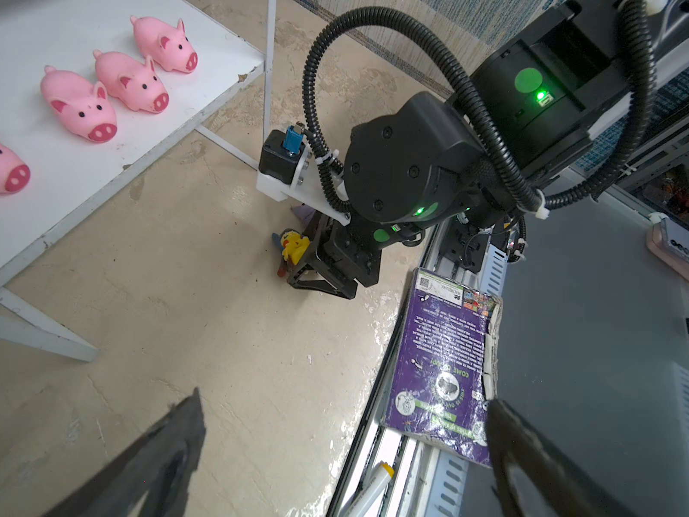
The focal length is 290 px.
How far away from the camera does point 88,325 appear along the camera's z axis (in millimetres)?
302

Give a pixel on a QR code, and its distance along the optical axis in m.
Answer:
[423, 283], 0.405 m

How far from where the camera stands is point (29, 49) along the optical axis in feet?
0.718

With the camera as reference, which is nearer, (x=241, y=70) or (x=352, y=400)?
(x=241, y=70)

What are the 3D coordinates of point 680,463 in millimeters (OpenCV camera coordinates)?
(488, 276, 427)

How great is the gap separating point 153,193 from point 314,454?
0.350 meters

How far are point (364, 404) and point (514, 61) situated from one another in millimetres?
334

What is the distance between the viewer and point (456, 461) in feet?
1.137

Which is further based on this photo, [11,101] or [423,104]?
[11,101]

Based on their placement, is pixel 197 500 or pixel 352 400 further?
pixel 352 400

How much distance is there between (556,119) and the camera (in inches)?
6.63

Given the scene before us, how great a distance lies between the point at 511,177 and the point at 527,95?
0.062 metres

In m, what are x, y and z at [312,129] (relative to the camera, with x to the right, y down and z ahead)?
(-0.021, -0.082, 0.192)

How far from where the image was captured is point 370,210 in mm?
173

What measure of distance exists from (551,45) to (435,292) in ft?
0.924

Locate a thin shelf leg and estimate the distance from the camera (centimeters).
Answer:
(268, 67), 29.0 centimeters

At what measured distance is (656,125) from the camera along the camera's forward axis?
1.767 ft

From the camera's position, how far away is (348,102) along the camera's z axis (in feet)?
1.767

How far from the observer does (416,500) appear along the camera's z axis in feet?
1.051
